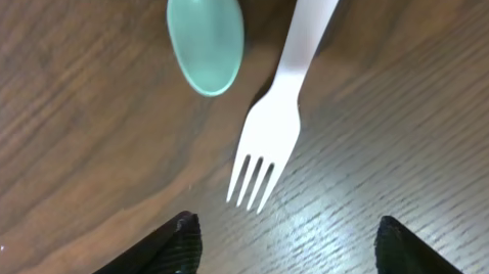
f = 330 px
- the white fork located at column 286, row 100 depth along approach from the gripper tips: 7 centimeters.
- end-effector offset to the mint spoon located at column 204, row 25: Left 3 centimeters; up 5 centimeters; forward 7 centimeters.
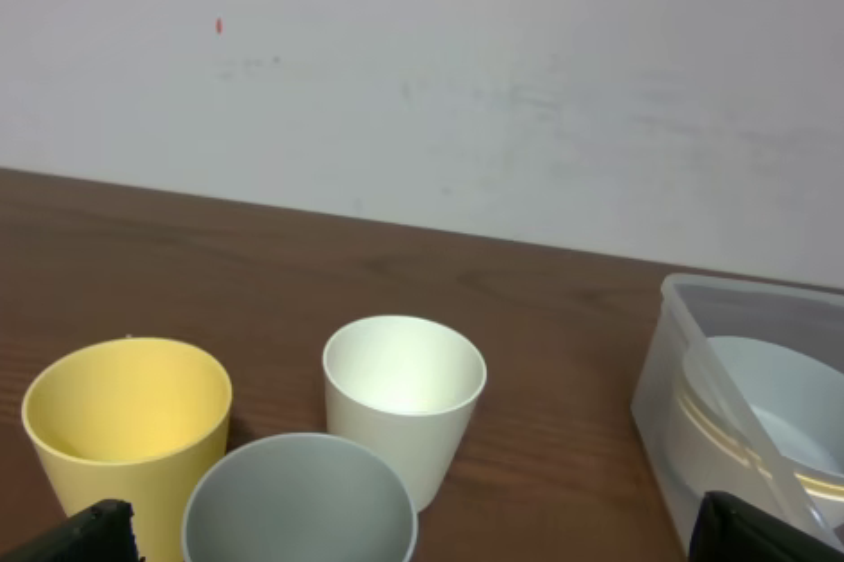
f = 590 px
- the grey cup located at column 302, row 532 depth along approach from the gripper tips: 11 centimeters.
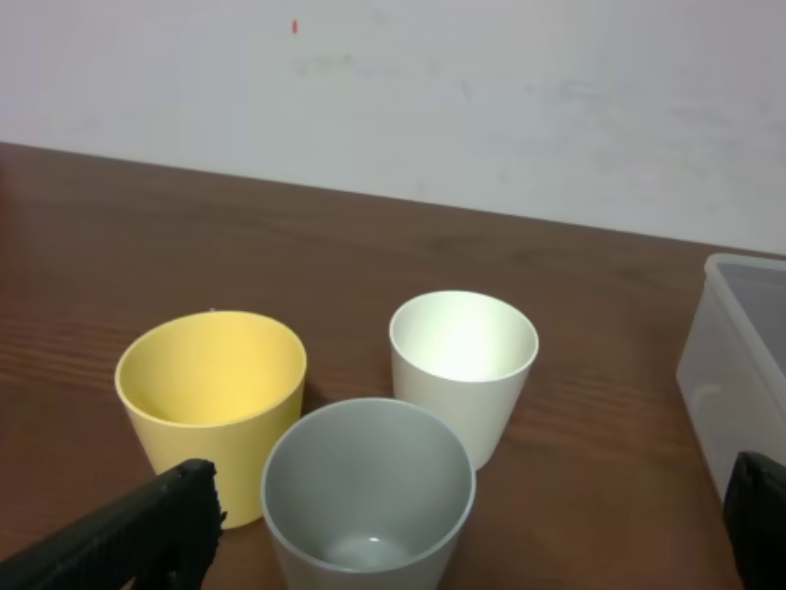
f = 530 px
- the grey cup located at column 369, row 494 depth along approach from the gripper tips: 11 centimeters.
